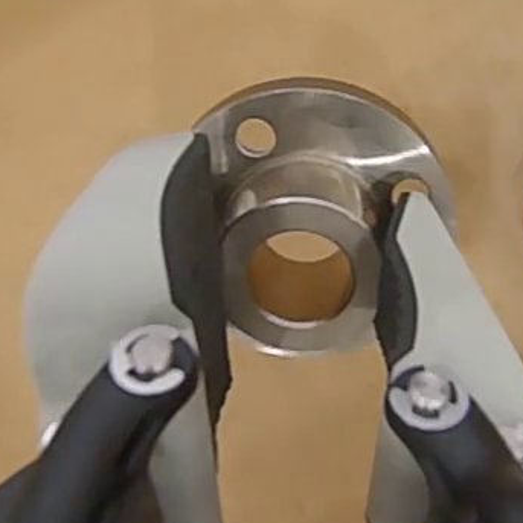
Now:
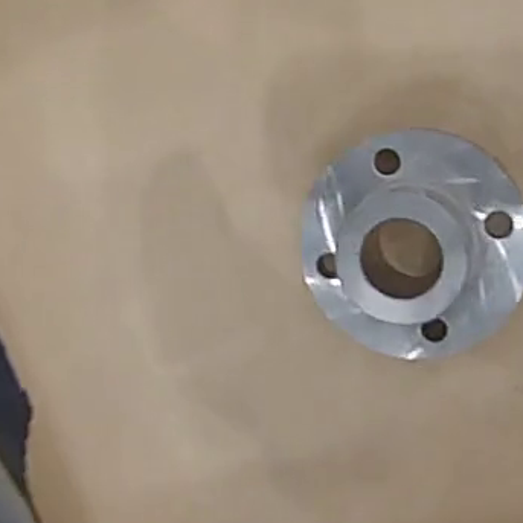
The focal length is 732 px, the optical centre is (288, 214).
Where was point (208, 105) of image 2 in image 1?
[80, 142]
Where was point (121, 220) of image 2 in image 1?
[6, 258]
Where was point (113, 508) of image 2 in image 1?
out of view
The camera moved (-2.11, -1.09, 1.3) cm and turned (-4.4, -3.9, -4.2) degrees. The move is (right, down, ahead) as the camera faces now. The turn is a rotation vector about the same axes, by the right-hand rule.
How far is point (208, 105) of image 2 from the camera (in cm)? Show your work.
Match in image 1: (80, 142)
Lens distortion: small
Corrected for the turn = (80, 142) rotated by (4.4, 3.9, 4.2) degrees = (139, 73)
Parallax in x = 139 - 208 = -69 px
Pixels from centre = 139 - 288 = -149 px
Depth = (focal length * move right - pixels from centre * move ahead) / parallax = (732 * (-2.11) - (-149) * 1.3) / (-69) = (-1544.52 - (-193.7)) / (-69) = -1350.82 / (-69) = 19.6 cm
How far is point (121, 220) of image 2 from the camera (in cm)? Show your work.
Match in image 1: (6, 258)
Lens distortion: small
Corrected for the turn = (6, 258) rotated by (4.4, 3.9, 4.2) degrees = (62, 183)
Parallax in x = 62 - 121 = -59 px
Pixels from centre = 62 - 288 = -226 px
Depth = (focal length * move right - pixels from centre * move ahead) / parallax = (732 * (-2.11) - (-226) * 1.3) / (-59) = (-1544.52 - (-293.8)) / (-59) = -1250.72 / (-59) = 21.2 cm
